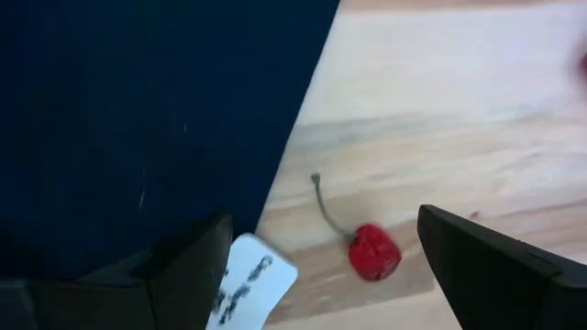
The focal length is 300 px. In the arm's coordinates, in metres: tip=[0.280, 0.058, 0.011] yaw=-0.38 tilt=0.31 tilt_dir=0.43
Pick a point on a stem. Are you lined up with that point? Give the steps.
Stem: at (324, 212)
Spot straight below the gripper: (309, 205)
Gap right in the image ≈ 0.007 m
Gap up in the image ≈ -0.004 m
Image right, in the arm's axes = (cos(yaw), sin(yaw)) = (cos(-0.38), sin(-0.38)) = (0.929, -0.371)
Image up, in the arm's axes = (-sin(yaw), cos(yaw)) = (0.371, 0.929)
Move = gap right × image right + gap up × image up = 0.007 × (0.929, -0.371) + (-0.004) × (0.371, 0.929) = (0.005, -0.006) m
New position = tip + move = (0.280, 0.058) + (0.005, -0.006) = (0.285, 0.052) m
Distance to move = √(0.005² + (-0.006)²) = 0.008 m
Lined up (within 0.02 m)? 0.008 < 0.02, so yes
